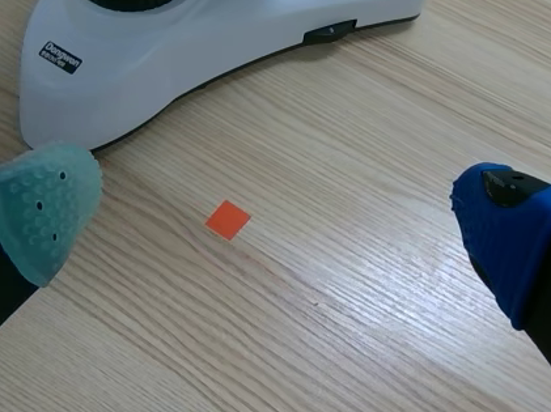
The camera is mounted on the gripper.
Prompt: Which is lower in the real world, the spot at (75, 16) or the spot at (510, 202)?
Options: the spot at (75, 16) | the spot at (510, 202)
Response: the spot at (75, 16)

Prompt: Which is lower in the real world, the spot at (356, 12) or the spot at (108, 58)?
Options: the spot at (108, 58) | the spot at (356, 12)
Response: the spot at (356, 12)

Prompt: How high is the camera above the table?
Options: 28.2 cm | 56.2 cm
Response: 28.2 cm

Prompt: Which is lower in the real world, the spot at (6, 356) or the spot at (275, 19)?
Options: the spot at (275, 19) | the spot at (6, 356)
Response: the spot at (6, 356)

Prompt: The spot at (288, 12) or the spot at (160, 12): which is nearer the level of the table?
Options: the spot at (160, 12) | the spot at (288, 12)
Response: the spot at (288, 12)

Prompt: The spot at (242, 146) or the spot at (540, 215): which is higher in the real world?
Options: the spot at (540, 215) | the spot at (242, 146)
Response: the spot at (540, 215)

